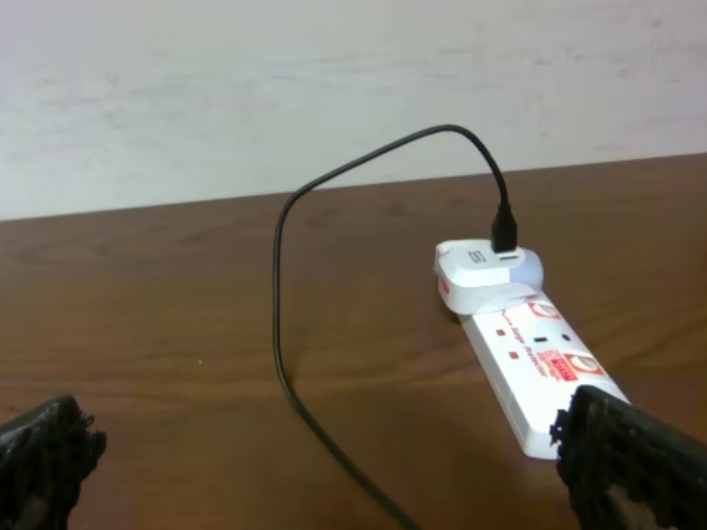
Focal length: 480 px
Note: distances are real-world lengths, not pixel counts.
The direct distance between the point at 480,283 and the point at 535,248 works out to 14.7 centimeters.
The segment joining the point at 346,426 and the point at 508,430 has a length of 9.5 centimeters.
The camera depth at the point at 480,283 is 33.8 centimeters.
The point at 156,94 is farther from the camera than the point at 528,270 by 18.8 centimeters.
Relative to the camera, the point at 535,248 is deeper than the point at 508,430 by 17.2 centimeters.
The camera depth at the point at 346,426 is 29.5 centimeters.
